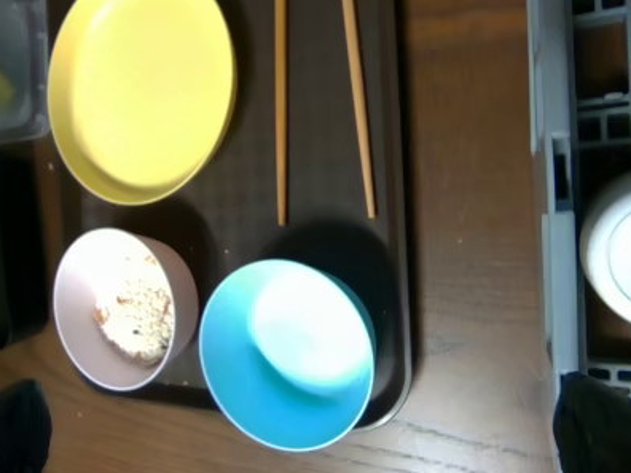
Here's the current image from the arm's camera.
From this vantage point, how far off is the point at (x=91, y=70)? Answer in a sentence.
Relative to the camera, the point at (x=91, y=70) sits at a depth of 41.9cm.
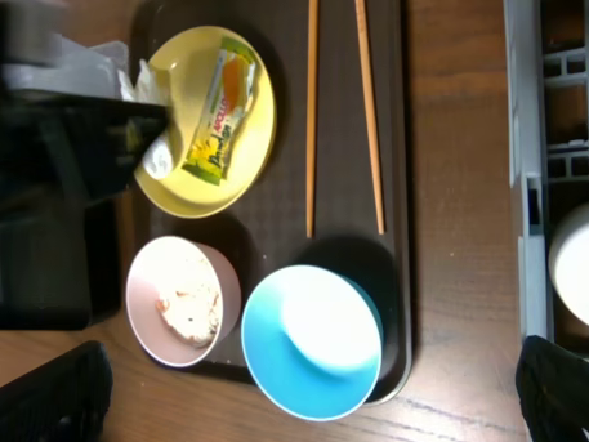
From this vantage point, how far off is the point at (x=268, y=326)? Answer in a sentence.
Relative to the camera, the point at (x=268, y=326) sits at a depth of 36.2cm.
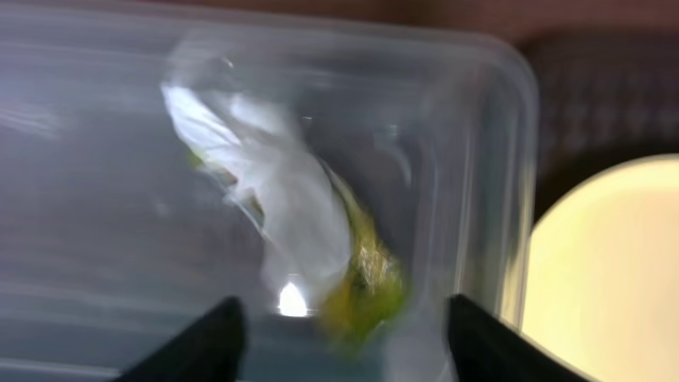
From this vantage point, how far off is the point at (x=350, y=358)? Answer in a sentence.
Relative to the camera, the point at (x=350, y=358) sits at a depth of 19.5cm.
